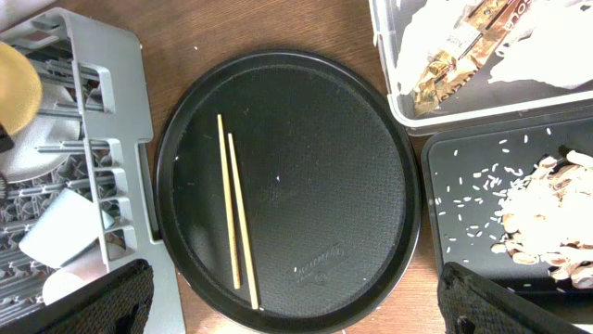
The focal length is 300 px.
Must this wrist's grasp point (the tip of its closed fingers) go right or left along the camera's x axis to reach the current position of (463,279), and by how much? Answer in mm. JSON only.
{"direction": "right", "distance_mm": 47}

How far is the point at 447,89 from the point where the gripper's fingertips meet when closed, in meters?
0.274

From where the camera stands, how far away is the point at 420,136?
33.0 centimetres

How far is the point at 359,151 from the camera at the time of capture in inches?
13.83

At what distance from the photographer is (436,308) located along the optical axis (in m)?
0.335

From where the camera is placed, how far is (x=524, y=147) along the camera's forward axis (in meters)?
0.299

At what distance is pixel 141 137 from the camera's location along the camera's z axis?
0.439m

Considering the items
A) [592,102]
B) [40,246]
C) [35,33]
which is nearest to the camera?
[592,102]

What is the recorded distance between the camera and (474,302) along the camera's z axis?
76mm

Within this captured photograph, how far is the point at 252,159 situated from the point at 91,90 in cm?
22.6

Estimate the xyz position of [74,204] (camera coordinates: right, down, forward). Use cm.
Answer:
(-28.5, 5.0, 38.6)

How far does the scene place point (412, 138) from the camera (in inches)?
13.07

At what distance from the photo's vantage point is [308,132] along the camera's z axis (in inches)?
14.62

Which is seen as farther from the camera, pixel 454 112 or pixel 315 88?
pixel 315 88

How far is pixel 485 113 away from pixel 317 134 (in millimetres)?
175

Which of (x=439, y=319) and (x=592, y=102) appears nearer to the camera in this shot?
(x=592, y=102)

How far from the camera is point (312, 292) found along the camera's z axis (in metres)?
0.383

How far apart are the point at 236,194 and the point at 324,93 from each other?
0.584 feet

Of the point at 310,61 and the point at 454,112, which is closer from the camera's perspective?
the point at 454,112

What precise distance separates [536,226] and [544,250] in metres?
0.025

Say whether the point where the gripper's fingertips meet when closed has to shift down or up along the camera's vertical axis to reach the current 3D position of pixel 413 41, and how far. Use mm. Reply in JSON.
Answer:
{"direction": "up", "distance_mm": 160}

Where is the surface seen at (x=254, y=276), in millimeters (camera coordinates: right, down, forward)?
(-54, 150, 411)

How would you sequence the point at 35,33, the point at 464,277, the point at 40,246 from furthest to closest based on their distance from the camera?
the point at 35,33, the point at 40,246, the point at 464,277

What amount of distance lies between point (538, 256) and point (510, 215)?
47 millimetres

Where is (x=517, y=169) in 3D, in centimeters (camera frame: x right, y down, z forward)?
(22.6, 0.3, 30.2)

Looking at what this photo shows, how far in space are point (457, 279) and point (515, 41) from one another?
292 mm

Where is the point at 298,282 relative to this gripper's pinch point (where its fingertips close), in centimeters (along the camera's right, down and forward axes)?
(0.7, 11.5, 29.4)
